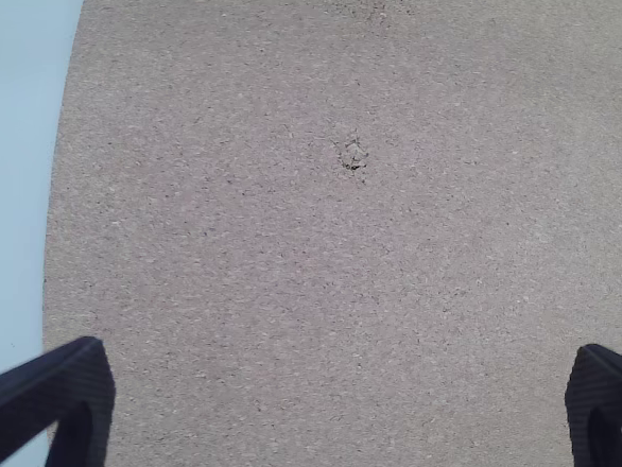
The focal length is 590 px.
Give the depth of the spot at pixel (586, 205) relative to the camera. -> Approximately 24.8 cm
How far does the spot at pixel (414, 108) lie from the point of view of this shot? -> Approximately 23.9 cm
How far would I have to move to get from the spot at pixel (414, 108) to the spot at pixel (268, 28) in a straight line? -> Approximately 7.1 cm
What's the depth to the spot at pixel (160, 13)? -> Approximately 22.6 cm
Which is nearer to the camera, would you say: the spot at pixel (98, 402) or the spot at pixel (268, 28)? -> The spot at pixel (98, 402)
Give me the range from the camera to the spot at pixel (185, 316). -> Approximately 20.8 cm
